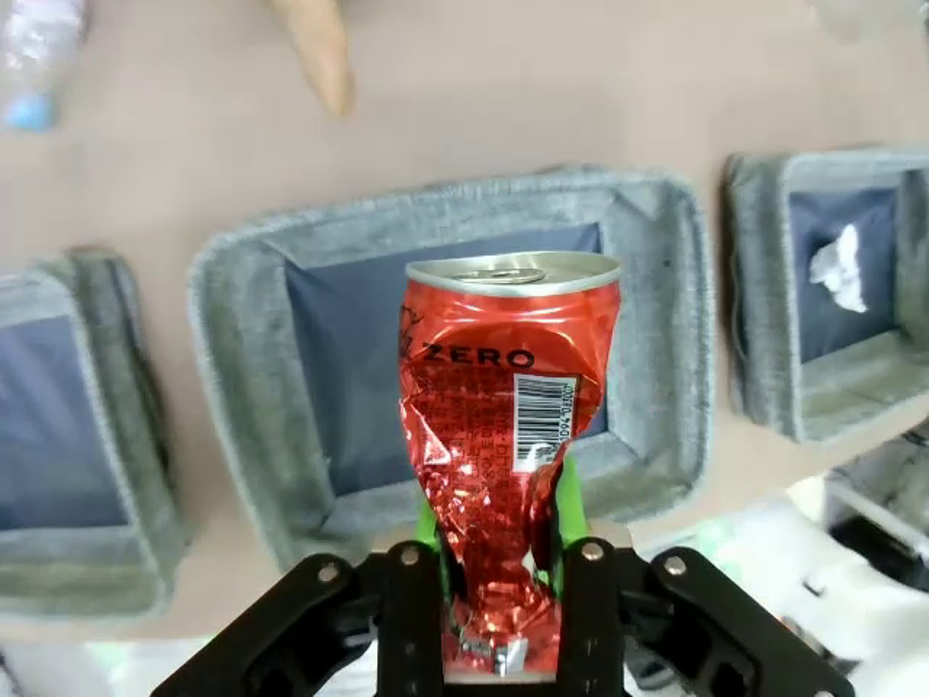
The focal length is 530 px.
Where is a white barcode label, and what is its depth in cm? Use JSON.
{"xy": [543, 400], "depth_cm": 11.4}
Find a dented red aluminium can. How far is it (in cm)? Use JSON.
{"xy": [504, 333], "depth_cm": 11.1}
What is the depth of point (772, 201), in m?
0.307
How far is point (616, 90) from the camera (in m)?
0.328
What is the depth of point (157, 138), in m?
0.271
